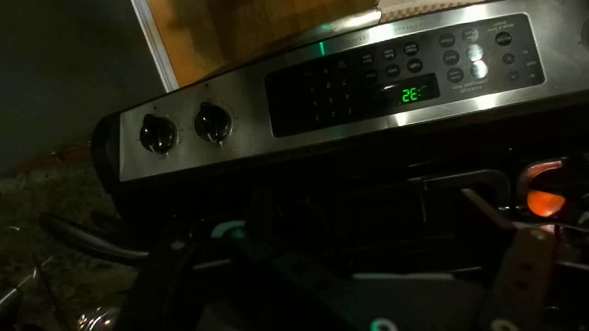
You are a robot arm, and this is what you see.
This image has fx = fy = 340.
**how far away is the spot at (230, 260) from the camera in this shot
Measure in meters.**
0.108

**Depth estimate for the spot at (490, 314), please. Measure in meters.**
0.072

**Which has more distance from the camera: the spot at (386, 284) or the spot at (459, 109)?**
spot at (459, 109)

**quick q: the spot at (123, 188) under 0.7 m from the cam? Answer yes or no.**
Yes.

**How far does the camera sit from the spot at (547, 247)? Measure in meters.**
0.108

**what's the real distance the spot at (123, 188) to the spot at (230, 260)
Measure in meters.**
0.399

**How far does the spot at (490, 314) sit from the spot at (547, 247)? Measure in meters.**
0.053

